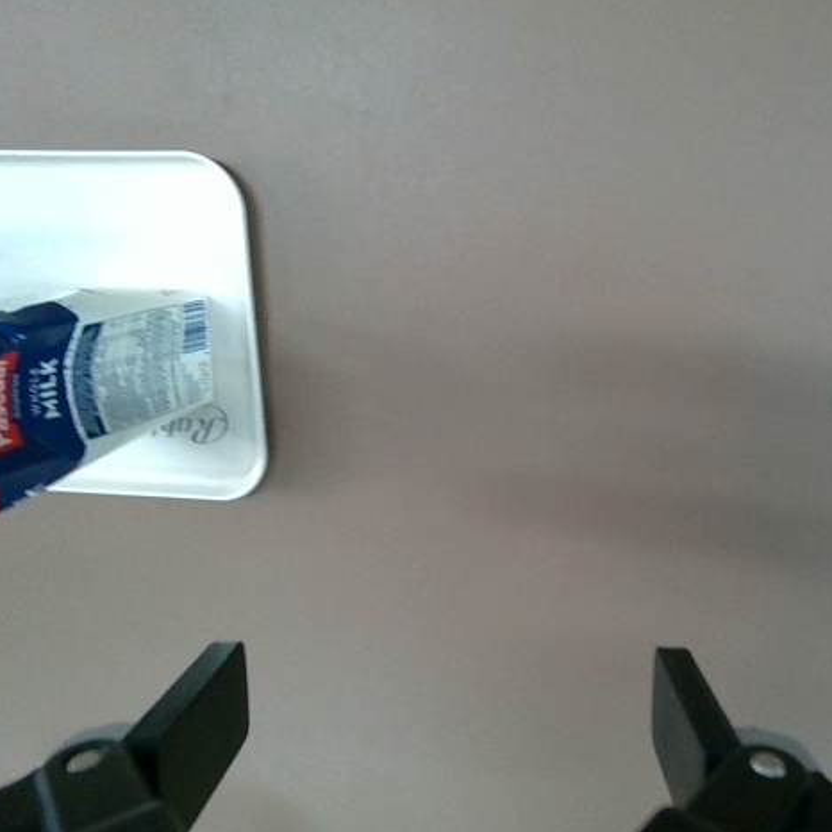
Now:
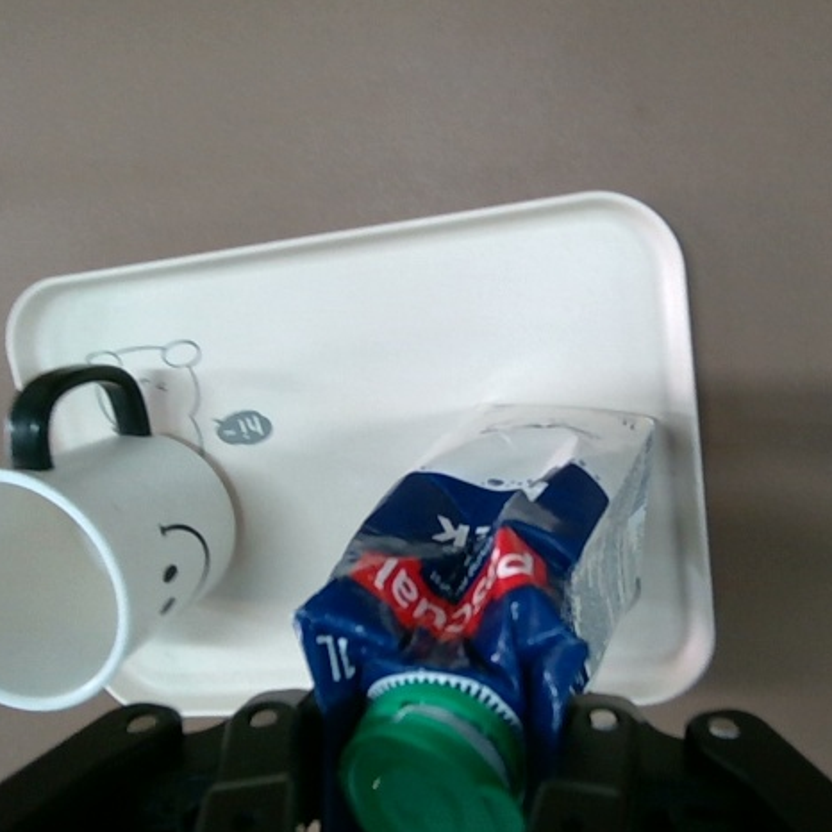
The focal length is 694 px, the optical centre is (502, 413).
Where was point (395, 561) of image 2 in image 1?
moved
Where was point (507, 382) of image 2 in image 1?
[139, 273]
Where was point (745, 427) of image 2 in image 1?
[292, 322]
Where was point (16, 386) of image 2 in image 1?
out of view
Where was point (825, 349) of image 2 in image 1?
[340, 276]
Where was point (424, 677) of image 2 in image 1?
moved
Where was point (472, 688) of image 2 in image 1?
out of view
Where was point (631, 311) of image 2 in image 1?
[217, 235]
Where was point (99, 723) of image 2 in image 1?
on the gripper
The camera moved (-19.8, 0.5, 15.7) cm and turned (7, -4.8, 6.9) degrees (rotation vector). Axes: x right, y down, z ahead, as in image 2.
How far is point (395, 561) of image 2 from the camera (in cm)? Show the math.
In image 1: it moved, so can't triangulate
Estimated depth ≈ 13.2 cm
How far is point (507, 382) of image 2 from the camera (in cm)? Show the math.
In image 1: (139, 273)
Lens distortion: small
Without the rotation = (139, 273) rotated by (-7, 4.8, -6.9) degrees = (206, 402)
Parallax in x = 206 - 507 = -301 px
Pixels from centre = 206 - 502 = -296 px
Depth = (focal length · move right - pixels from centre · move ahead) / parallax = (694 · (-19.8) - (-296) · 15.7) / (-301) = (-13741.2 - (-4647.2)) / (-301) = -9094 / (-301) = 30.2 cm
